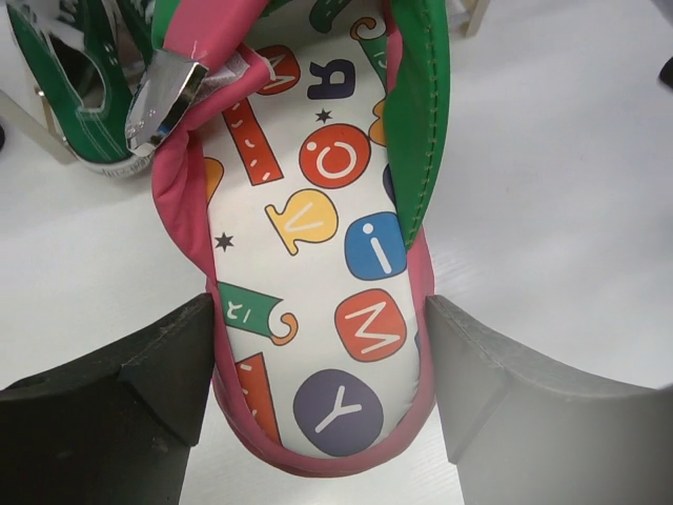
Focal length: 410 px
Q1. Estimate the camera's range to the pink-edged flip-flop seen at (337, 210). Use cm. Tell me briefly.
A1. It's 13.7 cm away.

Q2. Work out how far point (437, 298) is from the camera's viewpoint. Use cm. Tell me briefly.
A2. 13.7 cm or so.

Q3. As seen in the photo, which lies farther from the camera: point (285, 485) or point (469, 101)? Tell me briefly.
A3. Point (469, 101) is further.

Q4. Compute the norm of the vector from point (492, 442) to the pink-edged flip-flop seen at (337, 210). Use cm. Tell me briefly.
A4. It comes to 8.2 cm.

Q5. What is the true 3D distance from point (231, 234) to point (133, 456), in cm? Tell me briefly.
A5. Straight line: 7.4 cm.

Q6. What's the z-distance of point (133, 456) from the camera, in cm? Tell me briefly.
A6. Point (133, 456) sits about 8.3 cm away.

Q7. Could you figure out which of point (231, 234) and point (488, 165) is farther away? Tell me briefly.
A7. Point (488, 165) is more distant.

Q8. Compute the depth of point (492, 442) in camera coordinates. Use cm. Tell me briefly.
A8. Roughly 8.4 cm.

